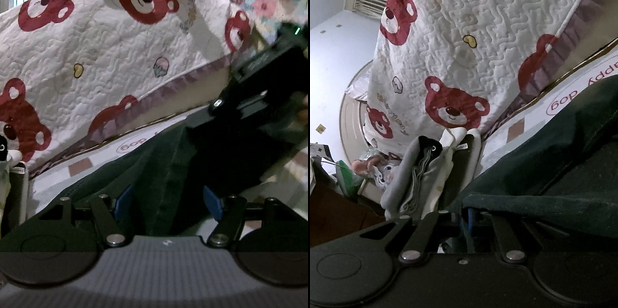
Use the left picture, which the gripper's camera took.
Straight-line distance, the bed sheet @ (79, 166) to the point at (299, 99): 492 millimeters.
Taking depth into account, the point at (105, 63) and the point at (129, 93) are 127 millimeters apart.
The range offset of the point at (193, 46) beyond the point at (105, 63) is 114 millimeters.
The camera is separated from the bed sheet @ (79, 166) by 463 millimeters.
